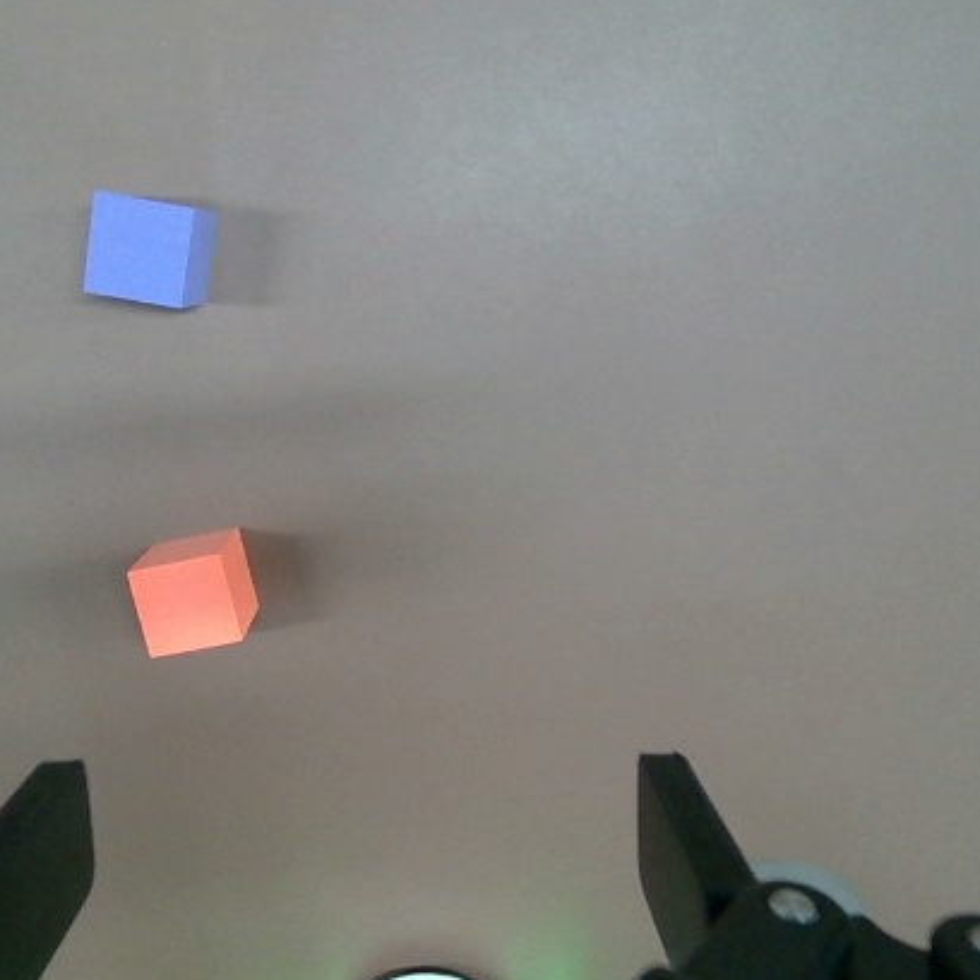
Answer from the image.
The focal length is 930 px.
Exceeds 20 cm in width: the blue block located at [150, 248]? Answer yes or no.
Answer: no
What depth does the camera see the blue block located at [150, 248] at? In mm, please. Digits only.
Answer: 555
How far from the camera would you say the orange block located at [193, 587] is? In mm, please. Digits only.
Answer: 597
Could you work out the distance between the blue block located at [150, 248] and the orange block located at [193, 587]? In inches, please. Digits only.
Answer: 8.4
